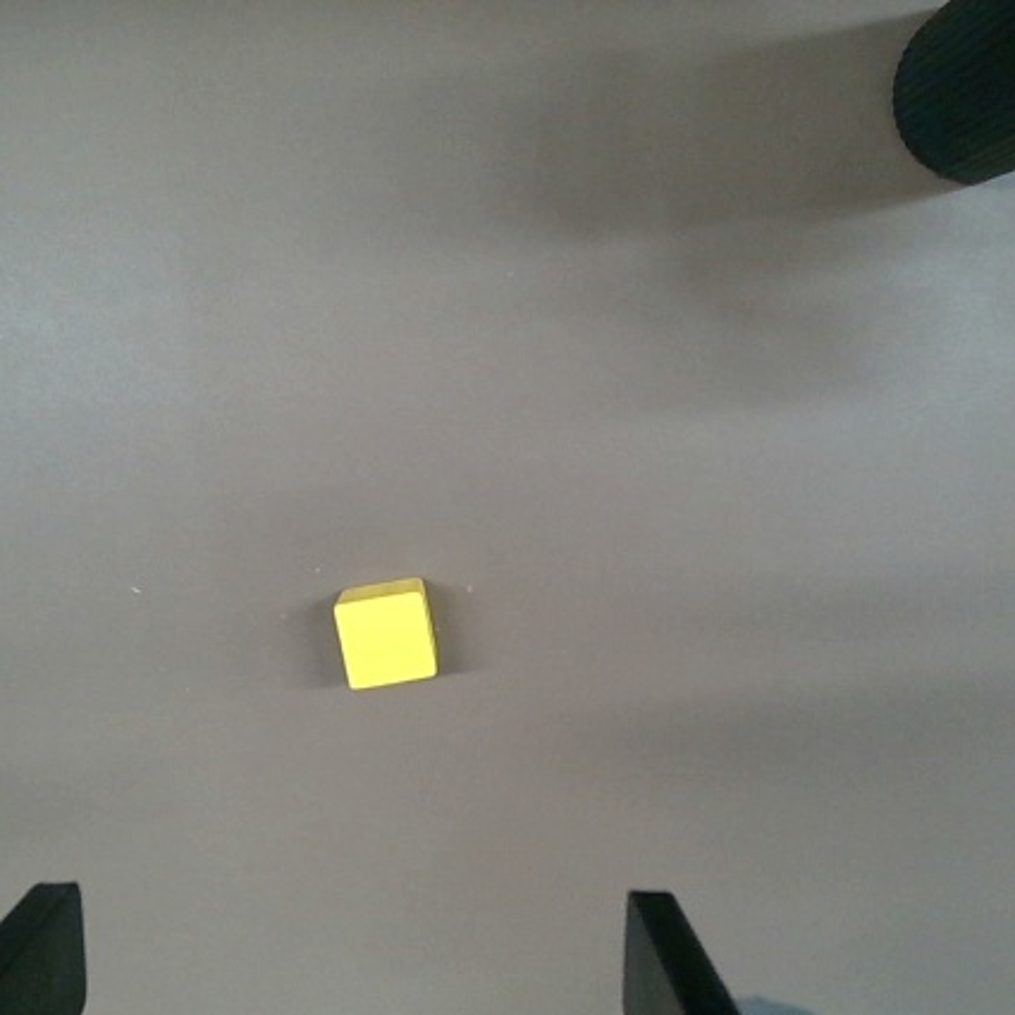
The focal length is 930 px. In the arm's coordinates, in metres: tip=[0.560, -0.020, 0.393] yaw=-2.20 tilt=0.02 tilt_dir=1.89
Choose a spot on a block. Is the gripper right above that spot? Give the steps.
Block: pixel (385, 634)
Going straight down, the gripper lands at: (406, 600)
Error right in the picture ≈ -0.011 m
Error up in the picture ≈ -0.018 m
Picture right, in the arm's axes = (cos(yaw), sin(yaw)) = (cos(-2.20), sin(-2.20)) = (-0.589, -0.808)
Picture up, in the arm's axes = (-sin(yaw), cos(yaw)) = (0.808, -0.589)
Move = error right × picture right + error up × picture up = -0.011 × (-0.589, -0.808) + (-0.018) × (0.808, -0.589) = (-0.008, 0.019) m
Target = tip + move = (0.560, -0.020) + (-0.008, 0.019) = (0.552, -0.001) m
Length of the move = √((-0.008)² + 0.019²) = 0.021 m
Lined up (within 0.02 m)? 0.021 ≥ 0.02, so no
